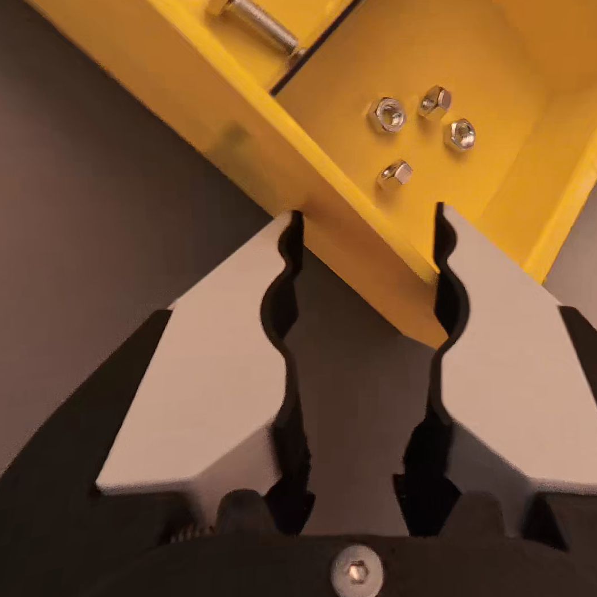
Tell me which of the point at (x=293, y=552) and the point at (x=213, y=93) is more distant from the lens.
the point at (x=213, y=93)

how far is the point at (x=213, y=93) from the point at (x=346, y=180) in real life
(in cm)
4 centimetres

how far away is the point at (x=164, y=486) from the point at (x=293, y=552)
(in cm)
2 centimetres

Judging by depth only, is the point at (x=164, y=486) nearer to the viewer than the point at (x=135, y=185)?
yes

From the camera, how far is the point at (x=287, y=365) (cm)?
8 centimetres

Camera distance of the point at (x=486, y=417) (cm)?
7 centimetres

